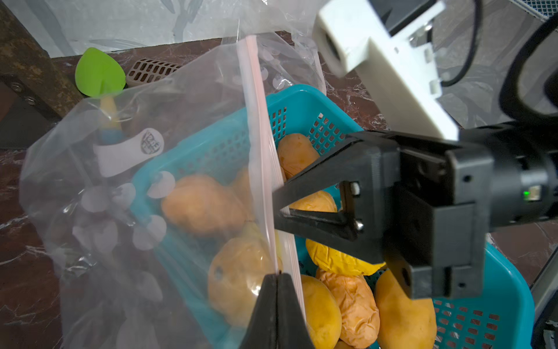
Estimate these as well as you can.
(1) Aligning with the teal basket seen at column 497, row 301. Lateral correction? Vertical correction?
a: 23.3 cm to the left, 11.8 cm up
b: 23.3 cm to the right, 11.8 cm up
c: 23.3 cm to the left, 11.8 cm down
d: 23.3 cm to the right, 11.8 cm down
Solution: d: 23.3 cm to the right, 11.8 cm down
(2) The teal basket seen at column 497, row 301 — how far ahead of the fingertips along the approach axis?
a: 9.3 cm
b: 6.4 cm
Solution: b: 6.4 cm
